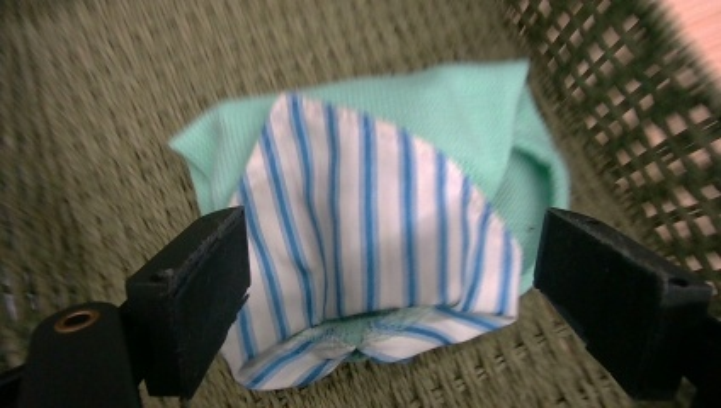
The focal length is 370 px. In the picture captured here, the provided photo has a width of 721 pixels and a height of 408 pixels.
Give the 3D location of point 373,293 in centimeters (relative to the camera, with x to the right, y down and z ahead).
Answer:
(0.5, 3.4, 14.0)

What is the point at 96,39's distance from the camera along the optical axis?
7.93 inches

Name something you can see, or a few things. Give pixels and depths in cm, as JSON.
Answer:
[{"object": "basket", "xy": [628, 128], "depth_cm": 16.3}, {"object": "cloth", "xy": [374, 230], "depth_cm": 13.7}]

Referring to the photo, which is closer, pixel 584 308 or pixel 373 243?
pixel 584 308

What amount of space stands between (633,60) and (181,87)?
8.31 inches

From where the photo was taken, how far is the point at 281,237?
14.5 cm

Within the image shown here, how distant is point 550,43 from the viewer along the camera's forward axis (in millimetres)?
185

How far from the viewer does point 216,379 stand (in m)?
0.17

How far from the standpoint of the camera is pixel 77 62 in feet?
0.65

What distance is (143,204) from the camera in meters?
0.18

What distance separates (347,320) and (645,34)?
158 mm

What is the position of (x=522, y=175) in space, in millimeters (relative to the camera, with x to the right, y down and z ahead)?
(77, -13, 174)

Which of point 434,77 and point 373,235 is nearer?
point 373,235

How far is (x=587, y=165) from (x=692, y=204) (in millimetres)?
48

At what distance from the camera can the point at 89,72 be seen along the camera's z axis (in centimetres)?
19.7

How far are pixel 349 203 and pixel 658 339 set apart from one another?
96mm

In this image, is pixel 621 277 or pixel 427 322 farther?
pixel 427 322

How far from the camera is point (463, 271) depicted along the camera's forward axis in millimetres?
140
